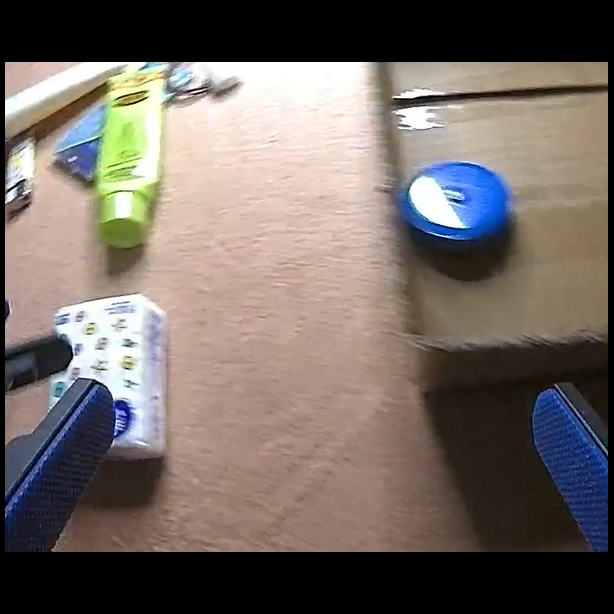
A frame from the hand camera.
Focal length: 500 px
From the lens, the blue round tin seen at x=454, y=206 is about 21 cm away.
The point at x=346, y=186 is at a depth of 26 cm.
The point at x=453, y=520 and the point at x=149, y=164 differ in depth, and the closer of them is the point at x=453, y=520.
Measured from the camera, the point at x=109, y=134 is 30 cm away.
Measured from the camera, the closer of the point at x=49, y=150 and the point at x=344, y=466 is the point at x=344, y=466.
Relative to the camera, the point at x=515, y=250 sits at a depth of 22 cm.
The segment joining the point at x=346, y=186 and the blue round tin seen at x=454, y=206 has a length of 7 cm.
